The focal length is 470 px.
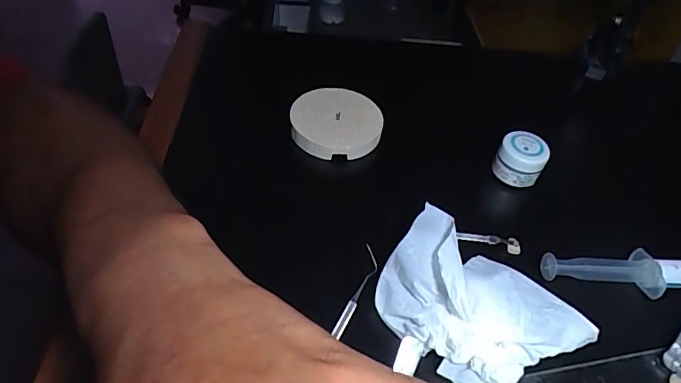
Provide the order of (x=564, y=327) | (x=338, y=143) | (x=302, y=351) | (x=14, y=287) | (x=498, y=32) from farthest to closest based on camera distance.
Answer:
(x=14, y=287) → (x=498, y=32) → (x=338, y=143) → (x=564, y=327) → (x=302, y=351)

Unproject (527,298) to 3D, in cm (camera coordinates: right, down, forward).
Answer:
(9.8, 5.6, 24.7)

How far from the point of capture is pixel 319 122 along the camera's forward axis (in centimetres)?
35.5

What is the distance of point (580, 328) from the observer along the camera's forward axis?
0.756ft

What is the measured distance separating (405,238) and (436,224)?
24mm

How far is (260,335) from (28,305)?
1.110 meters

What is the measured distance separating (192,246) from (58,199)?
0.259ft

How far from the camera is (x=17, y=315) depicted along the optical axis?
1002 millimetres

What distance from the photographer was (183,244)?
17.0 centimetres

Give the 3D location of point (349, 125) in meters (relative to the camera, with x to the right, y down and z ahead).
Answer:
(0.007, -0.049, 0.351)

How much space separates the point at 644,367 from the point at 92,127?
324mm

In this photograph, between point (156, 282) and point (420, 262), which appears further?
point (420, 262)

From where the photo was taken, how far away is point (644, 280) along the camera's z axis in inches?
10.88

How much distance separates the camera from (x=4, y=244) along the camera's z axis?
1012mm

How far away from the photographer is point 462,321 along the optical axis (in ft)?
0.785

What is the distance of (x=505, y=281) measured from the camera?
253 mm

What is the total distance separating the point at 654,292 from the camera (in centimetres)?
27.5

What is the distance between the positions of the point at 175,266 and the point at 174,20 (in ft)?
7.688

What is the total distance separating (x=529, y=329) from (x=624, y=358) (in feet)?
0.211

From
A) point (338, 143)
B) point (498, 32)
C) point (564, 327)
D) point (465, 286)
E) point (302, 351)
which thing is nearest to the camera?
point (302, 351)

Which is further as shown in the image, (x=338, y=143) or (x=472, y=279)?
(x=338, y=143)

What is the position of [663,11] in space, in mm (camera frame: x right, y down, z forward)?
(291, -163, 425)
